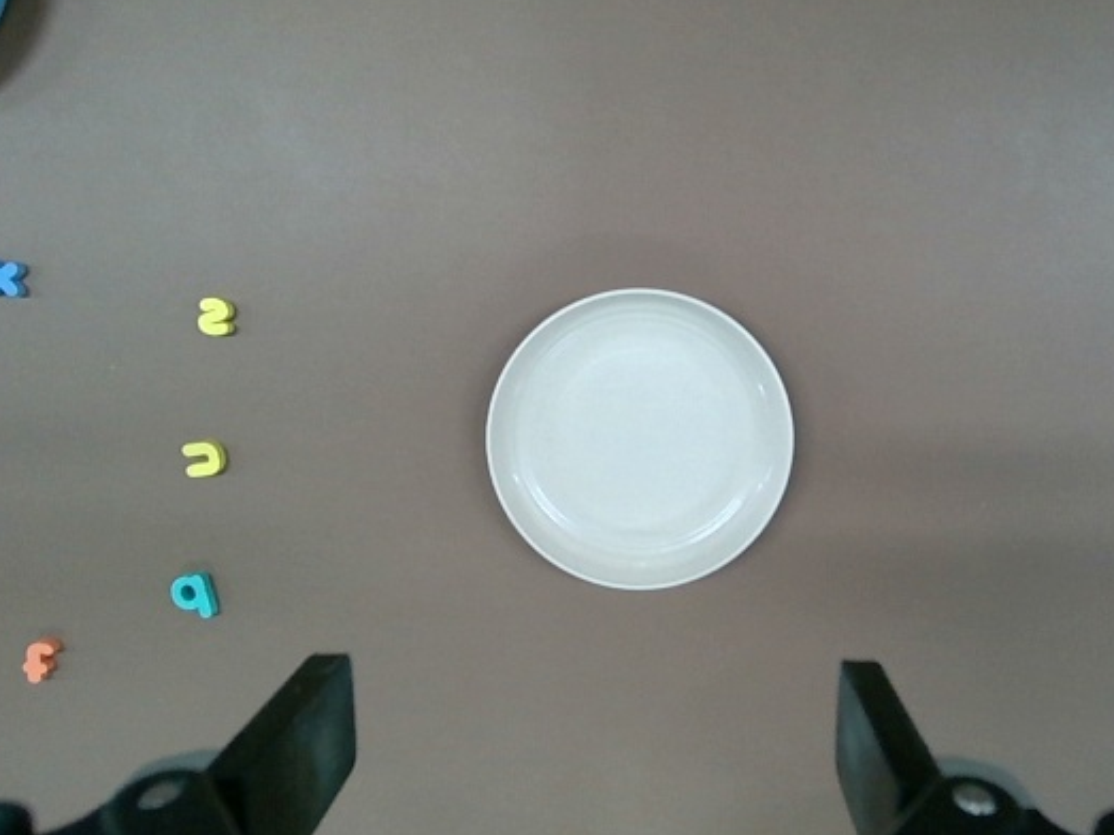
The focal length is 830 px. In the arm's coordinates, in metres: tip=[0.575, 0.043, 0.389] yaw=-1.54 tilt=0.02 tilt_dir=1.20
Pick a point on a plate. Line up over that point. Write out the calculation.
Plate: at (640, 422)
Spot straight below the gripper: (644, 404)
Error right in the picture ≈ -0.003 m
Error up in the picture ≈ -0.013 m
Picture right, in the arm's axes = (cos(yaw), sin(yaw)) = (cos(-1.54), sin(-1.54)) = (0.031, -1.000)
Picture up, in the arm's axes = (-sin(yaw), cos(yaw)) = (1.000, 0.031)
Move = error right · picture right + error up · picture up = -0.003 · (0.031, -1.000) + (-0.013) · (1.000, 0.031) = (-0.013, 0.003) m
New position = tip + move = (0.575, 0.043) + (-0.013, 0.003) = (0.562, 0.046) m
Distance to move = √((-0.013)² + 0.003²) = 0.013 m
Lined up before moving (within 0.02 m)? 0.013 < 0.02, so yes
